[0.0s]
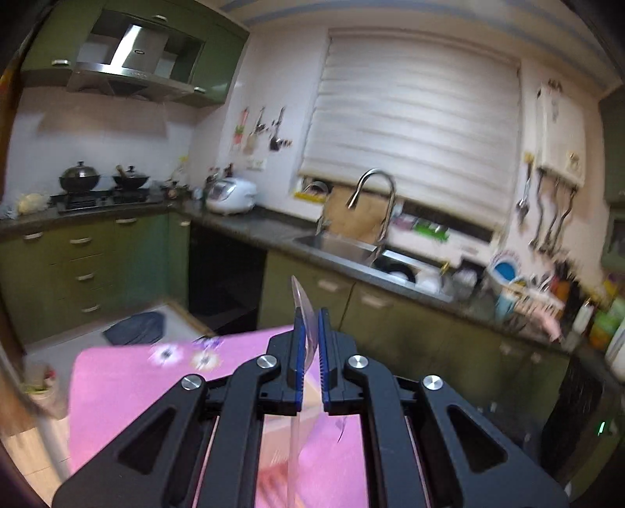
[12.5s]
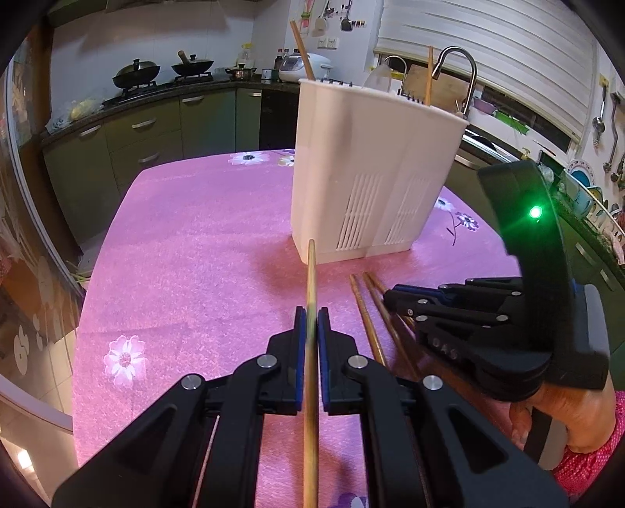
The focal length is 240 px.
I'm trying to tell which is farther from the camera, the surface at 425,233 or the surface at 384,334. the surface at 425,233
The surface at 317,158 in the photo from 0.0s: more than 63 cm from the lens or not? yes
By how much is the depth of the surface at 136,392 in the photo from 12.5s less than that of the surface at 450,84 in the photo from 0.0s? 92 cm
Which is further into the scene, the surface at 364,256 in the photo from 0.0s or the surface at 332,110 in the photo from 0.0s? the surface at 332,110 in the photo from 0.0s
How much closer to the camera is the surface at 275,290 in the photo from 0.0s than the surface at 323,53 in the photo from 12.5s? 20 cm
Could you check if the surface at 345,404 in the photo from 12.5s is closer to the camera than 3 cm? no
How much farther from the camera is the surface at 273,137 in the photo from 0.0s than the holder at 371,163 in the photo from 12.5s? 142 cm
